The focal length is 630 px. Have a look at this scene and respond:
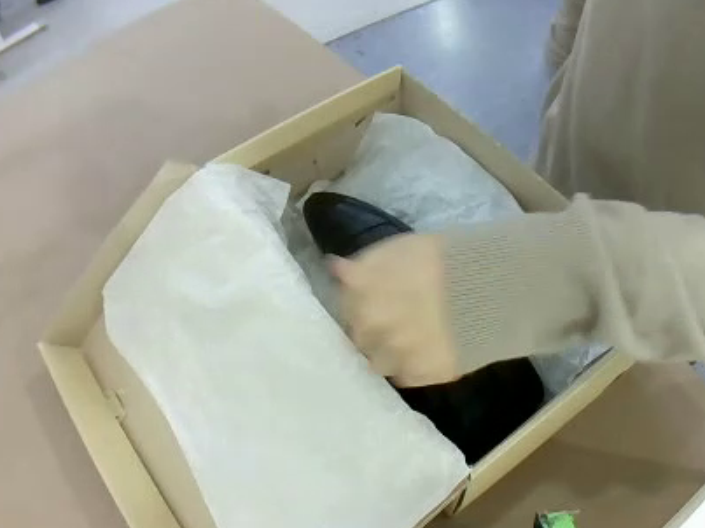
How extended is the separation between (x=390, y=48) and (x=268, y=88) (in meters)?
1.660

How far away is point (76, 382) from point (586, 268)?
424mm

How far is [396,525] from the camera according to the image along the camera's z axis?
359 millimetres

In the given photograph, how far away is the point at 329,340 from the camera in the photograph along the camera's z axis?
0.415 meters

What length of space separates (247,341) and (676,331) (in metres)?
0.286

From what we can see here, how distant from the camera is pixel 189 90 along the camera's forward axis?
76.3 centimetres

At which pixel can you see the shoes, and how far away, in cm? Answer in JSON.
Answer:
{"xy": [481, 396], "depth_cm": 42.9}

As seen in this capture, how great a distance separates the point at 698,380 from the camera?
0.498m

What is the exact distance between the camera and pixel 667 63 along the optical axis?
451 mm

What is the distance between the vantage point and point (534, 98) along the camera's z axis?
2083mm

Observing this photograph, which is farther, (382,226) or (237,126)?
(237,126)

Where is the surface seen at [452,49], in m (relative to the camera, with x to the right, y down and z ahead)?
(0.366, -0.809, 2.265)

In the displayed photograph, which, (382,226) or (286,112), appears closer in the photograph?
(382,226)

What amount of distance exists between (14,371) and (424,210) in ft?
1.346

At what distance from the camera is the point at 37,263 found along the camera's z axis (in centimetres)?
61.8

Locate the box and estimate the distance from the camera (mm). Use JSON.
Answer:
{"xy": [119, 441], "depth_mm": 486}

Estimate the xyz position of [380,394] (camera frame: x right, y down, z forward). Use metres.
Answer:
(0.017, 0.081, 0.389)

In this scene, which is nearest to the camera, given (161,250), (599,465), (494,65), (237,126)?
(599,465)

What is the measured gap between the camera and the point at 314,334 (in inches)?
16.61

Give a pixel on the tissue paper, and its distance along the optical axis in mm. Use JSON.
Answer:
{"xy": [265, 441], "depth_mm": 423}
